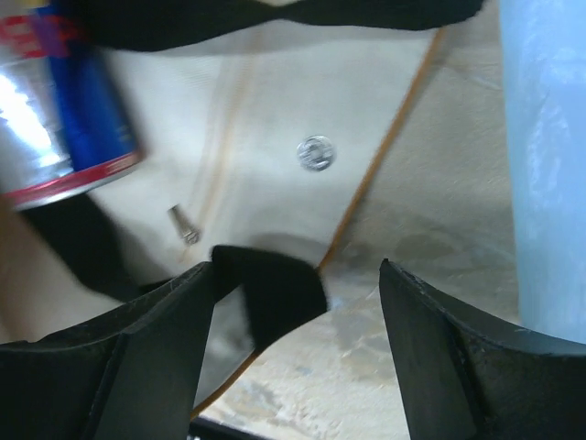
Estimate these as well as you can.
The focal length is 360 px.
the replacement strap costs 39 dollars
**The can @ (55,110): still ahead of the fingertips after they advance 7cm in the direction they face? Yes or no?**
no

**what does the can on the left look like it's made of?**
metal

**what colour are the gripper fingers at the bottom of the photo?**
black

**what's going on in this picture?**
a gripper with two black fingers is over a pale surface with a white sheet-like thing with a brown edge, black strap-like pieces, a drinks can, a couple of small shiny bits and something light blue on the right.

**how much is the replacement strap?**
39 dollars

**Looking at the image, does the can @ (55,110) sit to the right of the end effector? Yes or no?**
no

